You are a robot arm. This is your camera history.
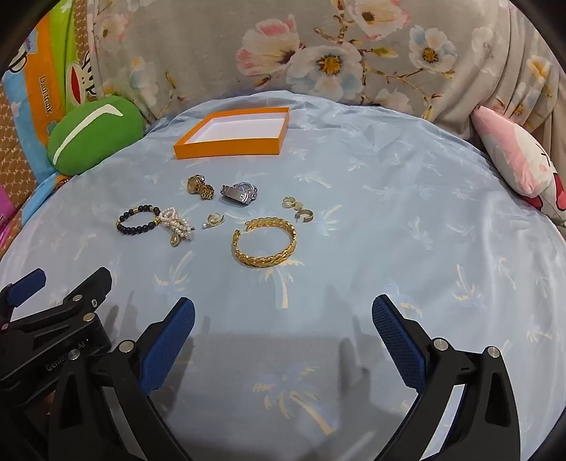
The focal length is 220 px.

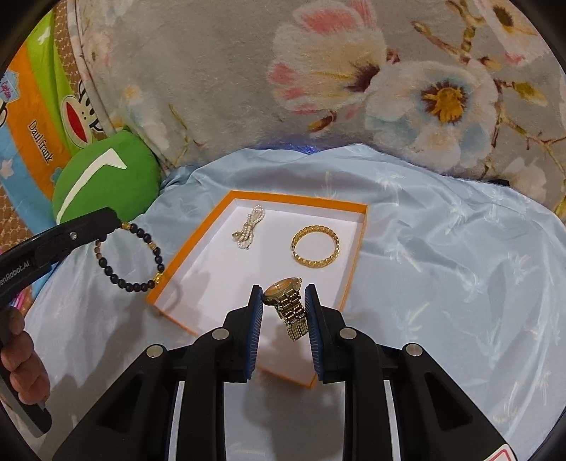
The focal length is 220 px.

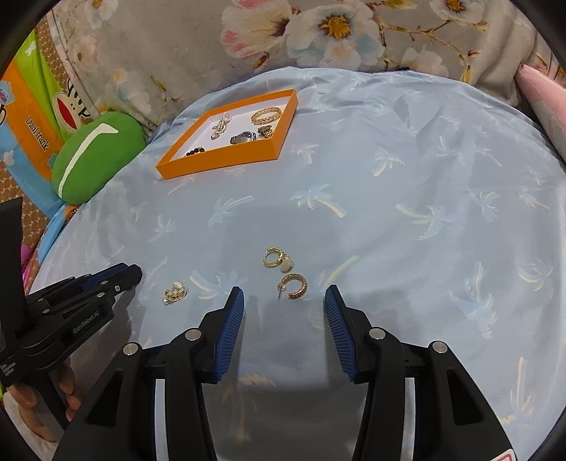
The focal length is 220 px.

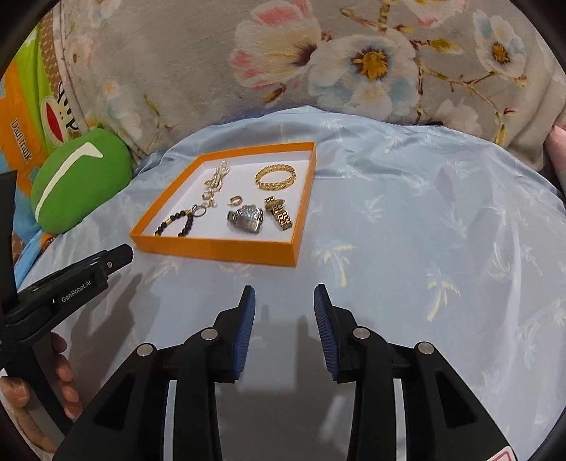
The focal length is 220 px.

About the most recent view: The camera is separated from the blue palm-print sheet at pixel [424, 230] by 19.4 cm.
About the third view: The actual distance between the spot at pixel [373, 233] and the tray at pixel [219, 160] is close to 21.6 cm.
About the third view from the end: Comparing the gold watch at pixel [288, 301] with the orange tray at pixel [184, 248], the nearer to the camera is the gold watch.
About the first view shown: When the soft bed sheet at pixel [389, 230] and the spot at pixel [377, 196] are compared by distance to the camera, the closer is the soft bed sheet at pixel [389, 230].
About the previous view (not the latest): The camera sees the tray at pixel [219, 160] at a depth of 27.0 cm.
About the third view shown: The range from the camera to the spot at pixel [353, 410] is 8.2 cm.
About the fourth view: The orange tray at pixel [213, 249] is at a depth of 19.8 cm.
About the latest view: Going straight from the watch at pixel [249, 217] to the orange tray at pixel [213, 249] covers 5.2 cm.
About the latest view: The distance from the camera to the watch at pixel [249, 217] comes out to 22.6 cm.
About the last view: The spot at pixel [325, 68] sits 30.3 cm from the camera.
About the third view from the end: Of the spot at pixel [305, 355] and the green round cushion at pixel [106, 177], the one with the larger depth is the green round cushion at pixel [106, 177].
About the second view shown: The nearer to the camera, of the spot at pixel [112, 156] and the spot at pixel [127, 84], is the spot at pixel [127, 84].
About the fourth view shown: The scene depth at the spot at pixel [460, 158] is 24.5 cm.
